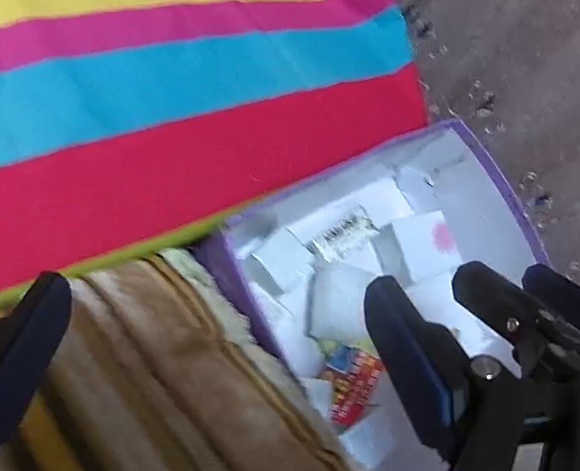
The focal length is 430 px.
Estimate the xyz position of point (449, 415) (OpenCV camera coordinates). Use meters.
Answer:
(0.033, 0.037, 0.077)

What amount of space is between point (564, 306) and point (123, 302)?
0.211 m

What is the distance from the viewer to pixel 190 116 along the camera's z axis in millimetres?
267

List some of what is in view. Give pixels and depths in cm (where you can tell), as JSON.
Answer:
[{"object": "cushion", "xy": [144, 422]}, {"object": "purple-rimmed white box", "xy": [501, 186], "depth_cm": 39.3}, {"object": "white foam block", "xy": [342, 294], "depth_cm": 34.1}, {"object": "striped cloth", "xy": [74, 19], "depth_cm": 25.0}]

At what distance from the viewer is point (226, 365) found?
0.180 m

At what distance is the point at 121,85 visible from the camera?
0.249 metres

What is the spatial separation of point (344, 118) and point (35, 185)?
24.4 centimetres

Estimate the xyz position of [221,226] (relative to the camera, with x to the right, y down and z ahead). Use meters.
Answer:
(-0.038, -0.005, 0.240)

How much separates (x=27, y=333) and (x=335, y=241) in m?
0.327

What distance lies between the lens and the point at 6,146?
19.4 cm

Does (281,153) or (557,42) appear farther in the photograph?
(557,42)

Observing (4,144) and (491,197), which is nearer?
(4,144)

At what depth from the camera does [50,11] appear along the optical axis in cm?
24.3

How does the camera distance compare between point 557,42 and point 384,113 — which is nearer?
point 384,113

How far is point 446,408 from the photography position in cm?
7.8

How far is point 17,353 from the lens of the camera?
7.8cm

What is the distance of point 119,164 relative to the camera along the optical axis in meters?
0.227

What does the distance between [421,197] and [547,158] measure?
59.7cm
